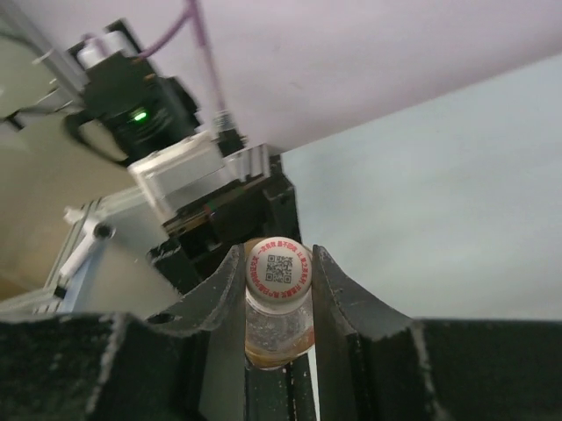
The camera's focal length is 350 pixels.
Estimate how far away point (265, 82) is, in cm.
74.4
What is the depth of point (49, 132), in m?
0.76
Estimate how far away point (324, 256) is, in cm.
12.5
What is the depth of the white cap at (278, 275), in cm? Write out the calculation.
Physical size ≈ 2.5 cm
Edges: (278, 237), (278, 303)
Size in pixels = 303 - 237 = 66 px
Distance = focal length · physical size / size in pixels = 350 · 2.5 / 66 = 13.3 cm
